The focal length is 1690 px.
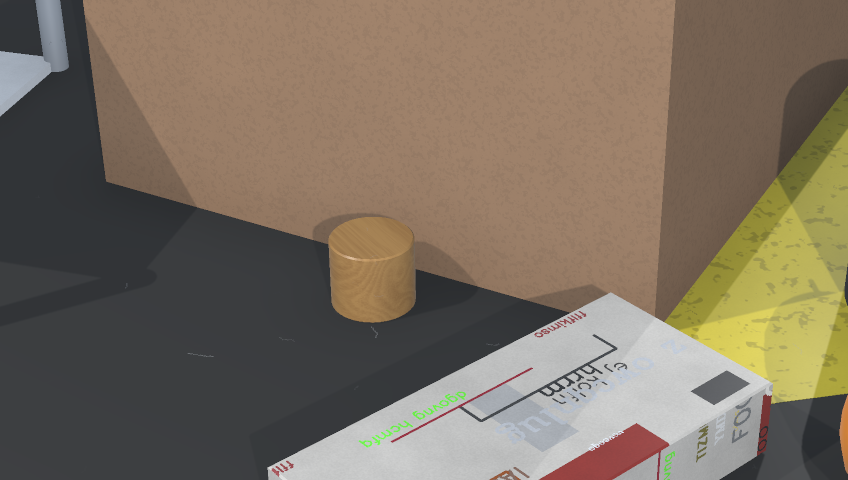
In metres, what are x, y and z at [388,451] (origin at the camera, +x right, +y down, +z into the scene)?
(-0.013, 0.077, 0.612)

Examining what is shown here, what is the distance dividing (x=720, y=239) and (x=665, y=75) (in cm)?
14.3

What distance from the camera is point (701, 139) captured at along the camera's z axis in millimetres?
726

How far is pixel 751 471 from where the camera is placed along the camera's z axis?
653 mm

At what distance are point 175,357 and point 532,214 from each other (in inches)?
6.55

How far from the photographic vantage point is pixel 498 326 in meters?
0.742

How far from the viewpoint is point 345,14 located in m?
0.736

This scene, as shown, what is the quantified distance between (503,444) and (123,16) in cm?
31.2

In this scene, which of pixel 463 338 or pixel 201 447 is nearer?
pixel 201 447

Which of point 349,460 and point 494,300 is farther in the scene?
point 494,300

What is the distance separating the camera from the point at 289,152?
0.789 meters

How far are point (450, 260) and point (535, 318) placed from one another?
5.1cm

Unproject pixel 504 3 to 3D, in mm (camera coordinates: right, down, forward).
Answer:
(33, -97, 692)

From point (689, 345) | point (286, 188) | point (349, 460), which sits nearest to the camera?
point (349, 460)

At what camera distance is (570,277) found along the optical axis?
74.1 centimetres

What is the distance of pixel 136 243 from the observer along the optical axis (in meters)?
0.808

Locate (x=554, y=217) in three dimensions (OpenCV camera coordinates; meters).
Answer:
(0.056, -0.010, 0.730)

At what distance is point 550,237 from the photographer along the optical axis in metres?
0.736

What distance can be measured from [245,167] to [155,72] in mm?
63

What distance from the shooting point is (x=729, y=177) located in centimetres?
77.8

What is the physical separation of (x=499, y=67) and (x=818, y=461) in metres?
0.207

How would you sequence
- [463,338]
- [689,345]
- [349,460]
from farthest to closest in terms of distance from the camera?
1. [463,338]
2. [689,345]
3. [349,460]

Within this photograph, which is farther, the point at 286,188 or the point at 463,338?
the point at 286,188
